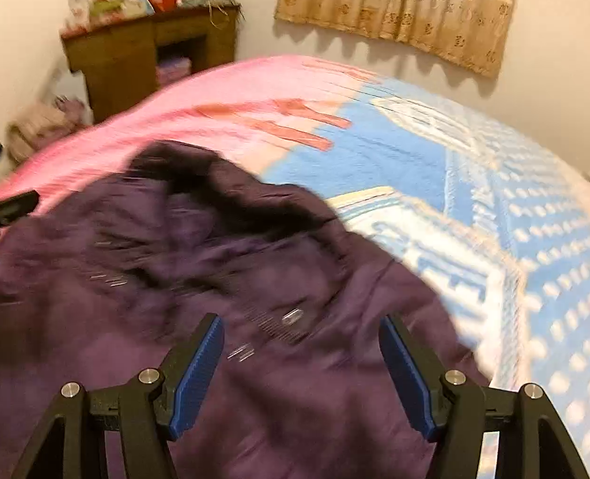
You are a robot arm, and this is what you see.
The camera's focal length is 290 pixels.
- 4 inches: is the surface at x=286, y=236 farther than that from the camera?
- yes
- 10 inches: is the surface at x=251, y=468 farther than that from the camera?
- no
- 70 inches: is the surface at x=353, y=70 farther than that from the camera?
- no
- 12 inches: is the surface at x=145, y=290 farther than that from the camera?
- no
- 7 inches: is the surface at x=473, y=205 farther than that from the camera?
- yes
